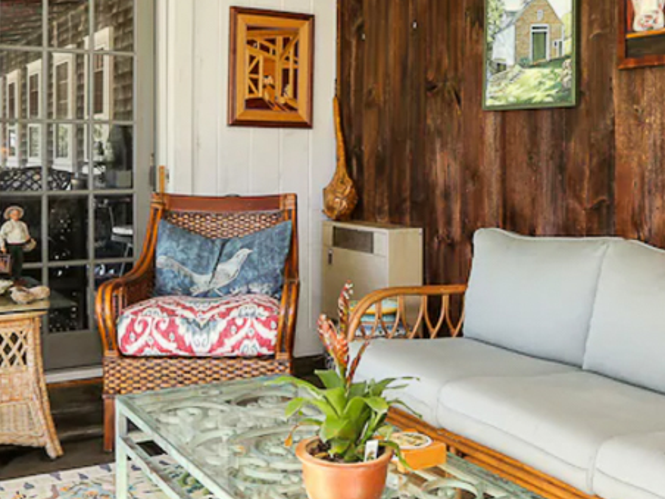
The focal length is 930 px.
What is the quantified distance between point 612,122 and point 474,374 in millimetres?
1163

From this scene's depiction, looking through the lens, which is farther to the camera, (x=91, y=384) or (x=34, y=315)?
(x=91, y=384)

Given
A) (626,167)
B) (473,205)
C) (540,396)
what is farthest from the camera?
(473,205)

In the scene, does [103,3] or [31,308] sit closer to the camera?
[31,308]

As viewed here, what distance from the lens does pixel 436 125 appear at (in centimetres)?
442

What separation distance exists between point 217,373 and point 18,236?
4.18ft

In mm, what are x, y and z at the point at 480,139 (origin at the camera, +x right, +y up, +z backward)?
(665, 498, -4121)

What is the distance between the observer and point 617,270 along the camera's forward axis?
2927 millimetres

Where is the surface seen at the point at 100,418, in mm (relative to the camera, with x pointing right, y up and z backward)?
(-965, -697, -4063)

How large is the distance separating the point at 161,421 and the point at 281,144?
2794 mm

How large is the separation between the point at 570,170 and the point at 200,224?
1.67 metres

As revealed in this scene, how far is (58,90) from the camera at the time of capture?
462cm

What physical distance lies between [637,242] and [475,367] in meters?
0.70

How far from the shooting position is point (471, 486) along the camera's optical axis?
205cm

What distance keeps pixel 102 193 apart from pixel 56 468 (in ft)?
5.62

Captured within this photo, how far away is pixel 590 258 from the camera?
3.09m

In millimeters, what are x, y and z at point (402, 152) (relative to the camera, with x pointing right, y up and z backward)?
(359, 500, -4704)

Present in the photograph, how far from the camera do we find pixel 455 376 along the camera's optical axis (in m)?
2.92

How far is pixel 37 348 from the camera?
3.55 m

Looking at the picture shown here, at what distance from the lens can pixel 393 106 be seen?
474 centimetres

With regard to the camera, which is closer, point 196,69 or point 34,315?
point 34,315

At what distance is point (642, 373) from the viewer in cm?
271

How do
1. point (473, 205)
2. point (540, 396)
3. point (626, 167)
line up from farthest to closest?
point (473, 205)
point (626, 167)
point (540, 396)
